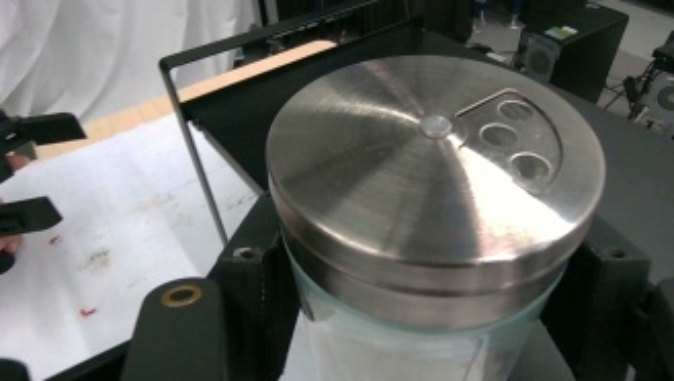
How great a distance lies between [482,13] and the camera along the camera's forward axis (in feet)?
7.41

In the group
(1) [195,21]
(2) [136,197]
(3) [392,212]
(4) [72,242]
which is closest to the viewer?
(3) [392,212]

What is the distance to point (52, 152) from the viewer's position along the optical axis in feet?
1.72

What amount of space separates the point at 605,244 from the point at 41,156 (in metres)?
0.59

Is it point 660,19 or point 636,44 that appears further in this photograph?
point 660,19

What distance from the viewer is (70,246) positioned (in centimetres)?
41.1

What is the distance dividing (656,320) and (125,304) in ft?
1.23

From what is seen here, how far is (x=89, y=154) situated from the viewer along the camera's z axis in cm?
51.0

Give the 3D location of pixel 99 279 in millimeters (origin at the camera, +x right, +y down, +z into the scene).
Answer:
(-195, 74, 382)

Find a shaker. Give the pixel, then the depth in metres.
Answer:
(435, 212), 0.056 metres

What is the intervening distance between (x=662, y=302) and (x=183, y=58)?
26.9 cm

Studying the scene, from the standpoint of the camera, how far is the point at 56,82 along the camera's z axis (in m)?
1.58

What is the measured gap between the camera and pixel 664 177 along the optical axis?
0.22 meters

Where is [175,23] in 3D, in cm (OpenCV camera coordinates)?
(-58.0, -60.3, 164.9)

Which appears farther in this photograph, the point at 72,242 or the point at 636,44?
the point at 636,44

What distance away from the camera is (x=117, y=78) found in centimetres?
166.2

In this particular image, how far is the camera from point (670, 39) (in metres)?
1.32

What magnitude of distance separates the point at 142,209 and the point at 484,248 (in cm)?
43.7
